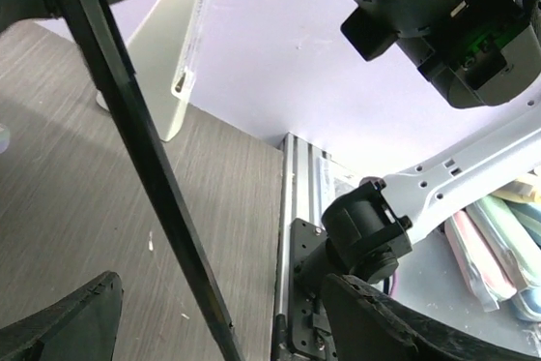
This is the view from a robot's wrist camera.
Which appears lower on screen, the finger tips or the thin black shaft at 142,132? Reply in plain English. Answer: The finger tips are lower in the photo.
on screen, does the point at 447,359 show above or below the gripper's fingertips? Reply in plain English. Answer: In the photo, the point at 447,359 is below the gripper's fingertips.
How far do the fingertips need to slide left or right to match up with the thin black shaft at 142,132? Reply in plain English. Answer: Measured sideways from the fingers, the position of the thin black shaft at 142,132 is 0.018 meters to the left.
